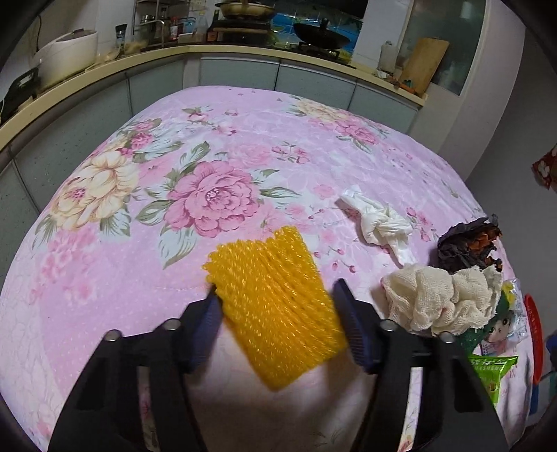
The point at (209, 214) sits 0.15 metres from the camera.
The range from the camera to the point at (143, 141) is 0.19 metres.
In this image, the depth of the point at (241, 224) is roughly 0.15 metres.
